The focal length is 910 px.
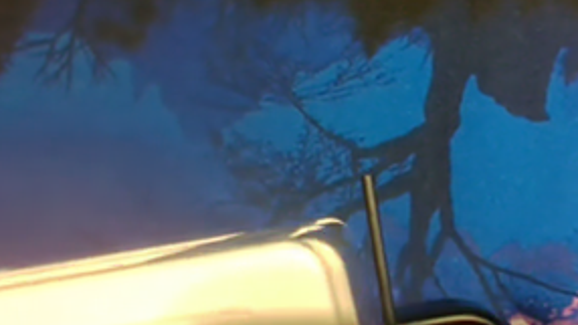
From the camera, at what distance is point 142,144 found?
1.256 ft

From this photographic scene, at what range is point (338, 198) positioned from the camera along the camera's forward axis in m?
0.374

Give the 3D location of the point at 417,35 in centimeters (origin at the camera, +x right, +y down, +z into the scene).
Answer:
(5.3, -5.3, 37.4)

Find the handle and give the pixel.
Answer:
(384, 285)

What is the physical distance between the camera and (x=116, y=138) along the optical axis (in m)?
0.384

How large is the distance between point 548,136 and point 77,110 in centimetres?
19.4

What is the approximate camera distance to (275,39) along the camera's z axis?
0.379m

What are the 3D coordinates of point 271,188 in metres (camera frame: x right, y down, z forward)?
(-0.007, 0.011, 0.377)

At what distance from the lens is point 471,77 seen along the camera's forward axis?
0.372m

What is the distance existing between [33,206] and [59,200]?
0.011 meters

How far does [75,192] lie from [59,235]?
0.019m

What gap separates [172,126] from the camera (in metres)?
0.382

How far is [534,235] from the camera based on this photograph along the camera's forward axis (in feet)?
1.204

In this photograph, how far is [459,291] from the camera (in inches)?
14.52

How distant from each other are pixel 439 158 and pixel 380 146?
0.081 ft
